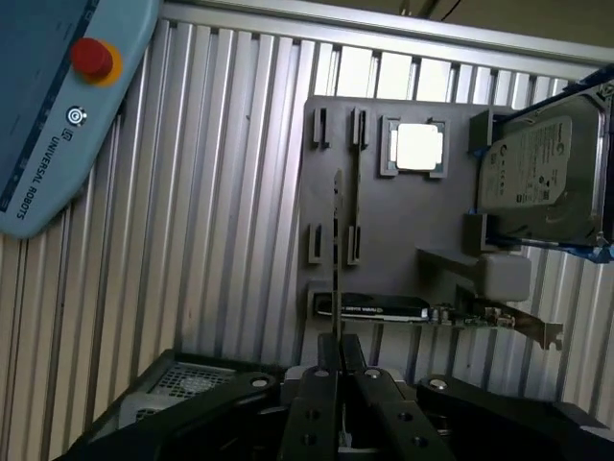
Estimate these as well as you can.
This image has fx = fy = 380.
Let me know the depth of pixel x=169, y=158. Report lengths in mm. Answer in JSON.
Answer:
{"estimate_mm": 367}
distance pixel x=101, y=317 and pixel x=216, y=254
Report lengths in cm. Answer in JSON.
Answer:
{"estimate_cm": 13.1}
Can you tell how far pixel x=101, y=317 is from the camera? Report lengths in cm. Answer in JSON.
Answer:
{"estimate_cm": 37.2}
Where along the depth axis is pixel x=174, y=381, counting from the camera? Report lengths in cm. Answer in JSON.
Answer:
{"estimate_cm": 33.2}
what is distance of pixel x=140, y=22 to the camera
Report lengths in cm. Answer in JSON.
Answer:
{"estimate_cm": 31.8}
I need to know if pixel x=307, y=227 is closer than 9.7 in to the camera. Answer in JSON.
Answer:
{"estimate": false}
